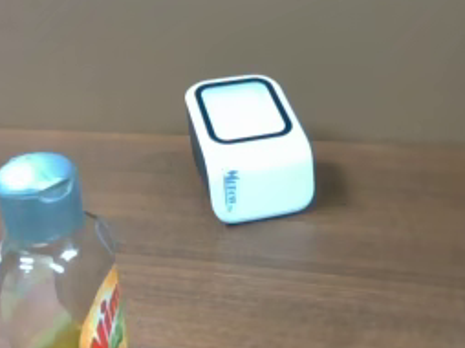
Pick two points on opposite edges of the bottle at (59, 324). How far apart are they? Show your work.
Physical span ≈ 4.5 cm
Opposite edges: (7, 335), (120, 312)
Apparent span = √((120 - 7)² + (335 - 312)²) = 115 px
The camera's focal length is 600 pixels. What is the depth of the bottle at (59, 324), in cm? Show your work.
Depth = focal length · physical span / apparent span = 600 · 4.5 / 115 = 23.5 cm
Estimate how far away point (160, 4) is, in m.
0.605
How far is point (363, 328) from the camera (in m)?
0.375
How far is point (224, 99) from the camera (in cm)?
53.2
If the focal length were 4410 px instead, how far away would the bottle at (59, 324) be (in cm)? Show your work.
Depth = focal length · physical span / apparent span = 4410 · 4.5 / 115 = 172.6 cm
